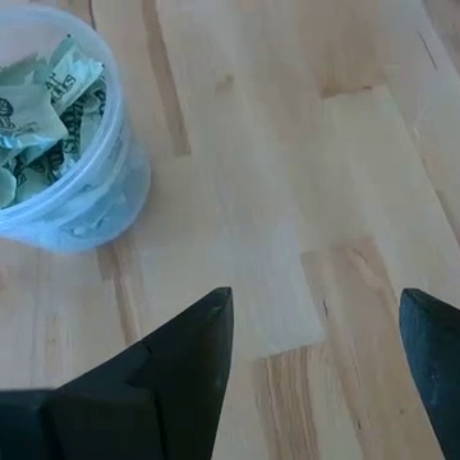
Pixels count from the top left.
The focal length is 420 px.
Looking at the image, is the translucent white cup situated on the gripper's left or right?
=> left
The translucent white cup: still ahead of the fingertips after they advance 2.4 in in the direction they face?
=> Yes.
